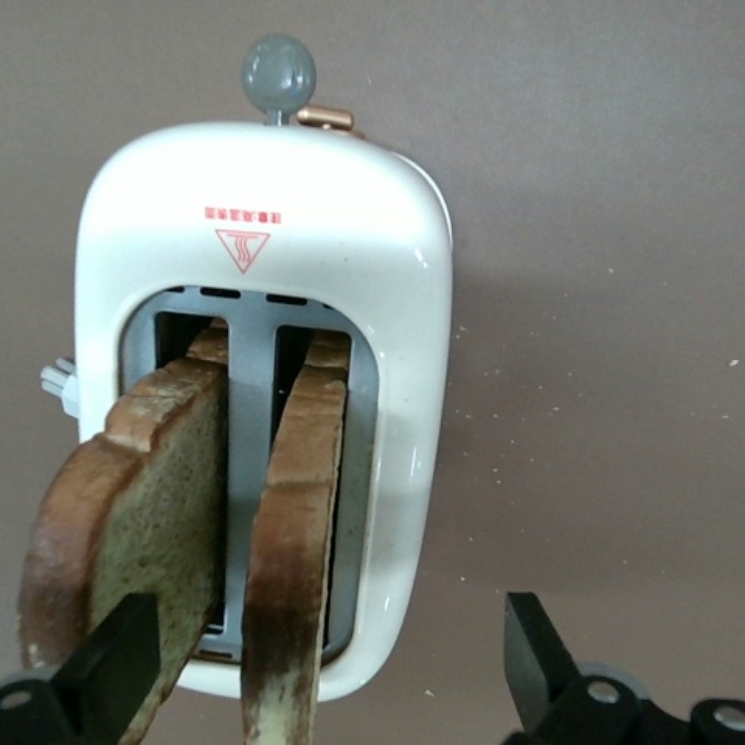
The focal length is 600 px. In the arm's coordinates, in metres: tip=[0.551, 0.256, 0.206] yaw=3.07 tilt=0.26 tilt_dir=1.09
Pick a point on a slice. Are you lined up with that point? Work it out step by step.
Slice: pixel (297, 544)
Spot straight below the gripper: (334, 606)
Offset right in the picture ≈ -0.006 m
Offset up in the picture ≈ 0.028 m
Picture right, in the arm's axes = (cos(yaw), sin(yaw)) = (cos(3.07), sin(3.07)) = (-0.997, 0.072)
Picture up, in the arm's axes = (-sin(yaw), cos(yaw)) = (-0.072, -0.997)
Move = offset right · picture right + offset up · picture up = -0.006 · (-0.997, 0.072) + 0.028 · (-0.072, -0.997) = (0.004, -0.028) m
New position = tip + move = (0.551, 0.256) + (0.004, -0.028) = (0.555, 0.228) m
Length of the move = √(0.004² + (-0.028)²) = 0.028 m
Lined up (within 0.02 m)? 0.028 ≥ 0.02, so no
